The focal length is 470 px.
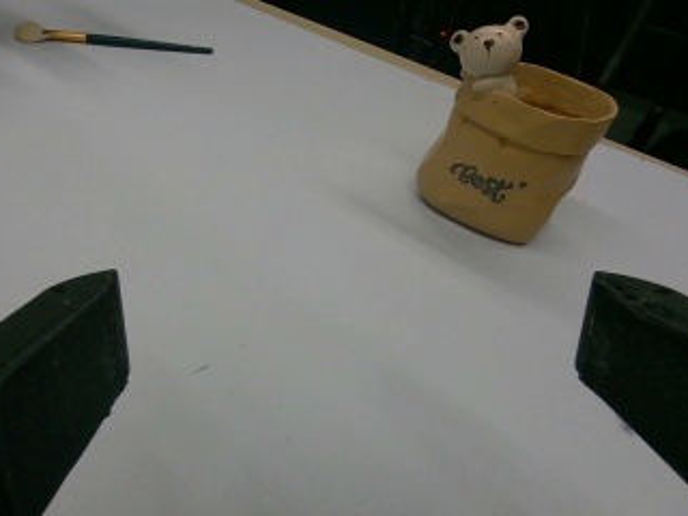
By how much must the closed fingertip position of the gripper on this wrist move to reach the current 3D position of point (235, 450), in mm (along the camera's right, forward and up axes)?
(-36, 36, -56)

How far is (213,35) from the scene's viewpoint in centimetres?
47.2

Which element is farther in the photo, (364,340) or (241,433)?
(364,340)

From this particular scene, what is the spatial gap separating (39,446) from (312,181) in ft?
0.783

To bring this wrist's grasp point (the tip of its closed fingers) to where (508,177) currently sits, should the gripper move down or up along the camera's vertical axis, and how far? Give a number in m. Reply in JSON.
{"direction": "up", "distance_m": 0.048}

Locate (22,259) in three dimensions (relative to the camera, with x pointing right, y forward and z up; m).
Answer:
(-0.139, 0.192, 0.000)

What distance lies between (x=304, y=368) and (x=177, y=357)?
0.048m

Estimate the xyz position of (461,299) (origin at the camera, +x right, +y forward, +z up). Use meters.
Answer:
(0.055, 0.226, -0.020)

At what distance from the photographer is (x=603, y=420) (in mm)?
187

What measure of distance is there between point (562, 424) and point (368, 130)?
9.70 inches

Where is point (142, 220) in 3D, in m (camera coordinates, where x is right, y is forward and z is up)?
(-0.101, 0.228, 0.019)

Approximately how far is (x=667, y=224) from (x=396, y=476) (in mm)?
275

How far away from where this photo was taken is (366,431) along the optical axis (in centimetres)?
16.3

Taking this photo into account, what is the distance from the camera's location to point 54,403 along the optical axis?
0.206 feet

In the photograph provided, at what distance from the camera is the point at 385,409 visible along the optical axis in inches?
6.75

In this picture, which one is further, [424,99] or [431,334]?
[424,99]

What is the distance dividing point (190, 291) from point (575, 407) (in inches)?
6.42

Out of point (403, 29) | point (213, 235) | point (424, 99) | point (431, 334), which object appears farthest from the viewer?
point (403, 29)

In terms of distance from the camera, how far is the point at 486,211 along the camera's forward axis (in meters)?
0.260

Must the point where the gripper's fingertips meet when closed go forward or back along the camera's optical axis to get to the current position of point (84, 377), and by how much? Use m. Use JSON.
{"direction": "back", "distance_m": 0.042}

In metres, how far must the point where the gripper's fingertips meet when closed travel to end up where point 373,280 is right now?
0.113

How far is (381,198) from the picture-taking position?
284 mm

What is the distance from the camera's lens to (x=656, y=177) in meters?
0.379

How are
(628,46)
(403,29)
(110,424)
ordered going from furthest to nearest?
(403,29) > (628,46) > (110,424)

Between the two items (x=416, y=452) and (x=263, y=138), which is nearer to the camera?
(x=416, y=452)

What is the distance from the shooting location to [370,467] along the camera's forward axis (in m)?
0.154

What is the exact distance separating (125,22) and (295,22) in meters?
0.234
